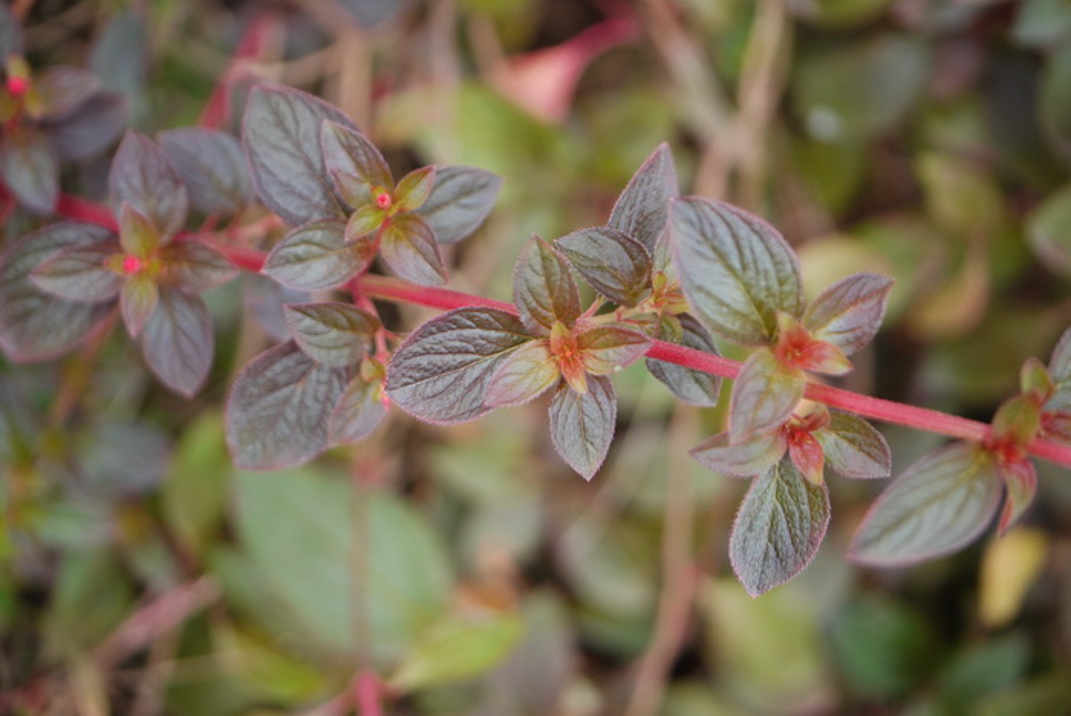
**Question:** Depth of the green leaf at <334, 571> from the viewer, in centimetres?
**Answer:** Estimated at 21.7 centimetres.

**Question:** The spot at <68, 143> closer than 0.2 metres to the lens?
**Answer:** Yes.

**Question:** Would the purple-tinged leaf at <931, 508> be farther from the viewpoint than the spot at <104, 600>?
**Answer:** No.

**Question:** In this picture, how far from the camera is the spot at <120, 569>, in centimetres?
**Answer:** Estimated at 22.0 centimetres.

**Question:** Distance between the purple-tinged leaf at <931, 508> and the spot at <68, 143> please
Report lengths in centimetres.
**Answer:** Around 10.3 centimetres, point to point.

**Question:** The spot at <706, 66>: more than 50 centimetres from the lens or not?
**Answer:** No.

